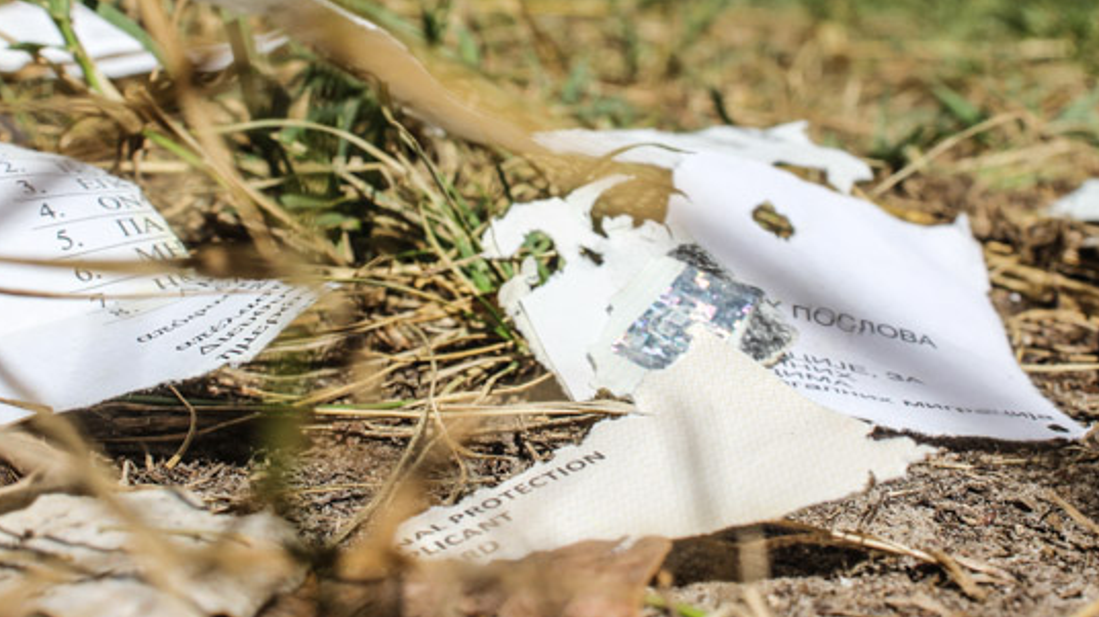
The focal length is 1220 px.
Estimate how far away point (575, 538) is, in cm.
11.4
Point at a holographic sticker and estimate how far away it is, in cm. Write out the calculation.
Position in the image: (683, 312)
Opposite edges: (605, 333), (767, 304)
Size in the image = √((767 − 605)² + (333 − 304)²) = 165 px
Actual size ≈ 2.0 cm
Distance from the camera = focal length × actual size / size in the image = 1220 × 2.0 / 165 = 14.8 cm
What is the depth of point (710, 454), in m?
0.123
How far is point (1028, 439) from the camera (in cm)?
13.4
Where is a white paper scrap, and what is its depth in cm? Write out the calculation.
Position in the image: (817, 277)
Opposite edges: (489, 228), (1083, 429)
Size in the image = √((1083 − 489)² + (429 − 228)²) = 627 px
Actual size ≈ 7.8 cm
Distance from the camera = focal length × actual size / size in the image = 1220 × 7.8 / 627 = 15.2 cm
